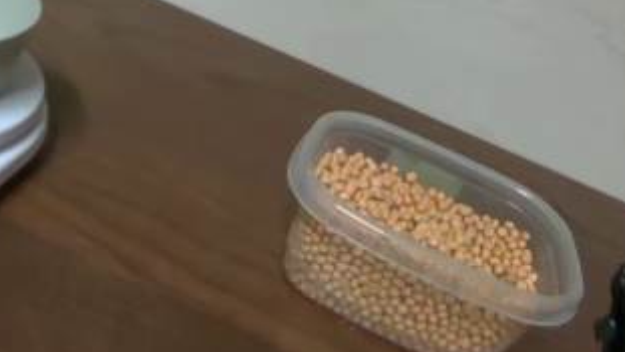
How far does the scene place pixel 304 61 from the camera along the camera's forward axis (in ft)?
2.059

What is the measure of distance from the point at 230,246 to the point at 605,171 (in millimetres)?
414

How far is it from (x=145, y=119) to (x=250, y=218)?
10.9 cm

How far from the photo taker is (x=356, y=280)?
0.343m

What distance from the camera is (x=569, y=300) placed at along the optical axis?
1.059 feet

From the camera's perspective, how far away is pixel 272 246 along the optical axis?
0.390m

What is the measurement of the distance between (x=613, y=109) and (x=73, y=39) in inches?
18.57

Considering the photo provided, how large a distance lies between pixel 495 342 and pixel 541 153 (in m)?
0.332

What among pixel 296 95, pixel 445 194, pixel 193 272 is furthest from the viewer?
pixel 296 95

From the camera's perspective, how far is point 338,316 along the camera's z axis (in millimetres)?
363

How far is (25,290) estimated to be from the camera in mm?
296

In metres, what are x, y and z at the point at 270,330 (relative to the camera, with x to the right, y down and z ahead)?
(-0.022, 0.078, 0.336)

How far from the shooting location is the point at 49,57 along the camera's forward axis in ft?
1.516

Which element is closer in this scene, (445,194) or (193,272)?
(193,272)

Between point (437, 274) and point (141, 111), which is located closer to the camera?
point (437, 274)

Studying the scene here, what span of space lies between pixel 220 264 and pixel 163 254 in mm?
32

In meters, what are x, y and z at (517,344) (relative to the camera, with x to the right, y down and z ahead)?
(0.120, 0.099, 0.405)

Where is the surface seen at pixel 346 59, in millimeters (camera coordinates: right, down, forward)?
(31, -111, 619)

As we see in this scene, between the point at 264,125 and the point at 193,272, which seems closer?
the point at 193,272

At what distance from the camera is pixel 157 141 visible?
1.404ft

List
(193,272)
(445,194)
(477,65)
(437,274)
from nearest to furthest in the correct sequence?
(437,274), (193,272), (445,194), (477,65)

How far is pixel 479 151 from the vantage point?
0.611 meters
